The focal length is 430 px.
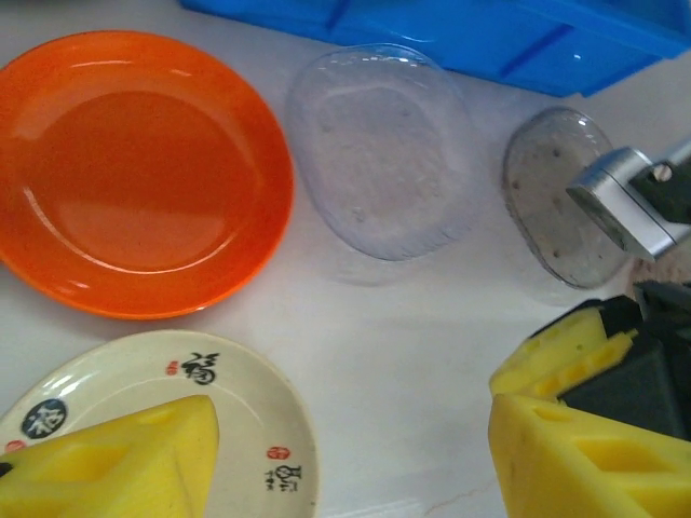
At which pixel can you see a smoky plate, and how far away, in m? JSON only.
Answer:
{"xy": [551, 206], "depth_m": 0.352}

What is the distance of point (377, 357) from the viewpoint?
0.265 m

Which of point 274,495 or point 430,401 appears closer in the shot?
point 274,495

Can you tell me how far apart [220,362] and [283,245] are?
7.5 cm

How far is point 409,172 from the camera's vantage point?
0.299m

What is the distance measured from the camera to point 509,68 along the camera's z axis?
0.323 m

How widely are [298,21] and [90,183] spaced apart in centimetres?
15.9

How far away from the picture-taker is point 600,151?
376 mm

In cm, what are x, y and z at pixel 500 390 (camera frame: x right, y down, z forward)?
(7.4, 6.3, 20.3)

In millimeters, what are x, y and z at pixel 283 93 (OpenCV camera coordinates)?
(-40, -105, 269)

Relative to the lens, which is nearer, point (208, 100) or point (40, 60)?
point (40, 60)

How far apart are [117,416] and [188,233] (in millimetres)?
95

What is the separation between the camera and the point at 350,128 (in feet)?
0.934

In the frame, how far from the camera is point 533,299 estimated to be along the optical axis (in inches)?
12.89

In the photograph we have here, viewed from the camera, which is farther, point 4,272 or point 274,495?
point 274,495

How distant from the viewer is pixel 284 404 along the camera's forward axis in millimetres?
229

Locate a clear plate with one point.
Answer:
(383,151)

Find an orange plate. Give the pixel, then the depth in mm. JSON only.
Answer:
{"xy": [141, 174], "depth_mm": 221}

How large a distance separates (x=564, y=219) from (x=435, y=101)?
0.149 metres

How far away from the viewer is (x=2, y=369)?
189 millimetres
